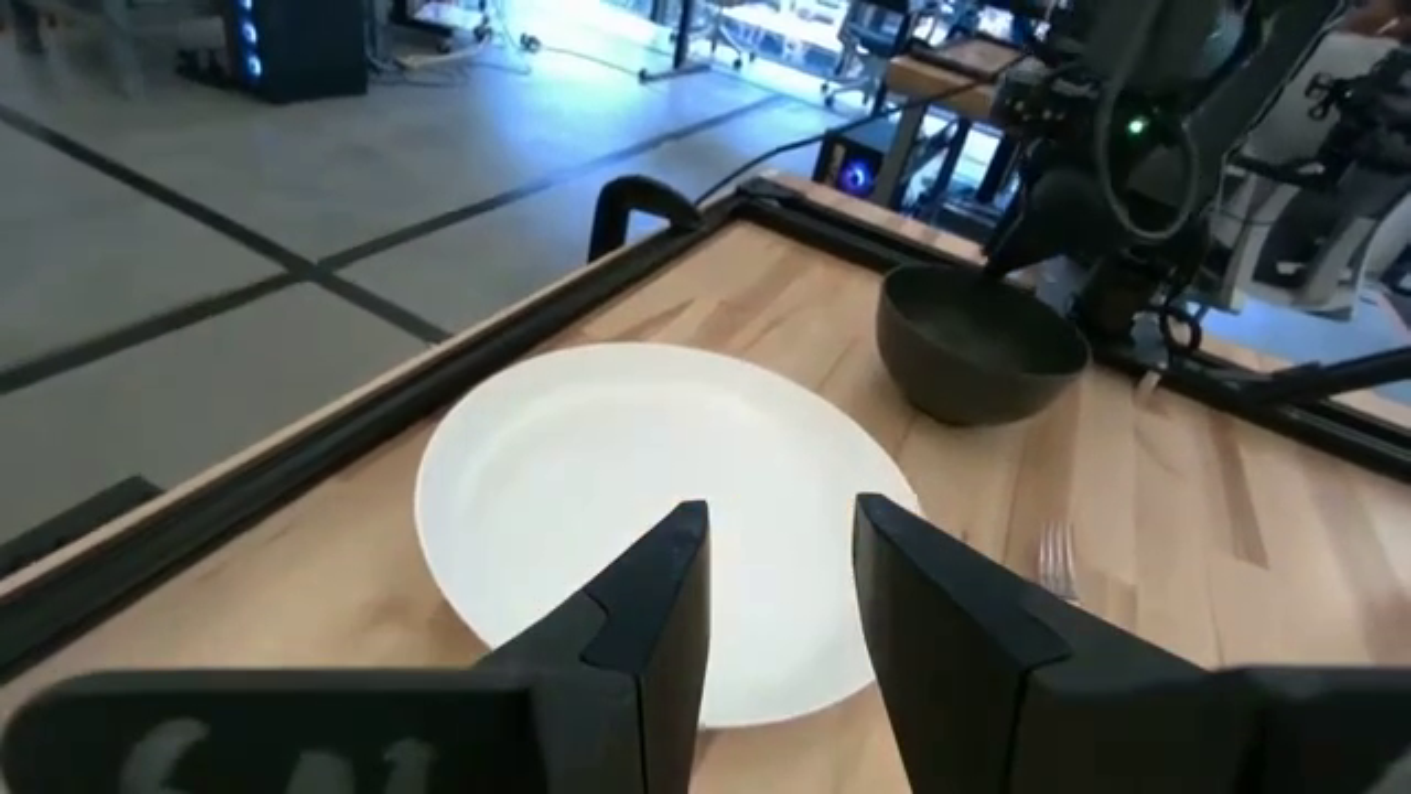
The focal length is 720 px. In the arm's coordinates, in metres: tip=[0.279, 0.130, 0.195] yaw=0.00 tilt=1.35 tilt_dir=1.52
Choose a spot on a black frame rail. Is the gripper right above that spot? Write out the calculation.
Black frame rail: pixel (76, 594)
Going straight down, the gripper lands: below the picture
Offset right in the picture ≈ -0.212 m
Offset up in the picture ≈ 0.098 m
Picture right, in the arm's axes = (cos(yaw), sin(yaw)) = (cos(0.00), sin(0.00)) = (1.000, 0.000)
Picture up, in the arm's axes = (-sin(yaw), cos(yaw)) = (0.000, 1.000)
Move = offset right × picture right + offset up × picture up = -0.212 × (1.000, 0.000) + 0.098 × (0.000, 1.000) = (-0.212, 0.098) m
Target = tip + move = (0.279, 0.130) + (-0.212, 0.098) = (0.067, 0.228) m
Length of the move = √((-0.212)² + 0.098²) = 0.234 m
Lined up (within 0.02 m)? 0.234 ≥ 0.02, so no
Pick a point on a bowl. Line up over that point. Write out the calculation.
Bowl: pixel (982, 384)
Going straight down, the gripper lands: below the picture
Offset right in the picture ≈ 0.188 m
Offset up in the picture ≈ 0.303 m
Picture right, in the arm's axes = (cos(yaw), sin(yaw)) = (cos(0.00), sin(0.00)) = (1.000, 0.000)
Picture up, in the arm's axes = (-sin(yaw), cos(yaw)) = (0.000, 1.000)
Move = offset right × picture right + offset up × picture up = 0.188 × (1.000, 0.000) + 0.303 × (0.000, 1.000) = (0.188, 0.303) m
Target = tip + move = (0.279, 0.130) + (0.188, 0.303) = (0.467, 0.433) m
Length of the move = √(0.188² + 0.303²) = 0.357 m
Lined up before the move (within 0.02 m)? 0.357 ≥ 0.02, so no
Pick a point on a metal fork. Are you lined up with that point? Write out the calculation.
Metal fork: pixel (1054, 541)
Going straight down, the gripper lands: below the picture
Offset right in the picture ≈ 0.239 m
Offset up in the picture ≈ 0.235 m
Picture right, in the arm's axes = (cos(yaw), sin(yaw)) = (cos(0.00), sin(0.00)) = (1.000, 0.000)
Picture up, in the arm's axes = (-sin(yaw), cos(yaw)) = (0.000, 1.000)
Move = offset right × picture right + offset up × picture up = 0.239 × (1.000, 0.000) + 0.235 × (0.000, 1.000) = (0.239, 0.235) m
Target = tip + move = (0.279, 0.130) + (0.239, 0.235) = (0.518, 0.365) m
Length of the move = √(0.239² + 0.235²) = 0.335 m
Lined up (within 0.02 m)? 0.335 ≥ 0.02, so no
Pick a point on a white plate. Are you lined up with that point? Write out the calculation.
White plate: pixel (609, 431)
Going straight down, the gripper lands: below the picture
Offset right in the picture ≈ -0.034 m
Offset up in the picture ≈ 0.253 m
Picture right, in the arm's axes = (cos(yaw), sin(yaw)) = (cos(0.00), sin(0.00)) = (1.000, 0.000)
Picture up, in the arm's axes = (-sin(yaw), cos(yaw)) = (0.000, 1.000)
Move = offset right × picture right + offset up × picture up = -0.034 × (1.000, 0.000) + 0.253 × (0.000, 1.000) = (-0.034, 0.253) m
Target = tip + move = (0.279, 0.130) + (-0.034, 0.253) = (0.245, 0.383) m
Length of the move = √((-0.034)² + 0.253²) = 0.255 m
Lined up (within 0.02 m)? 0.255 ≥ 0.02, so no
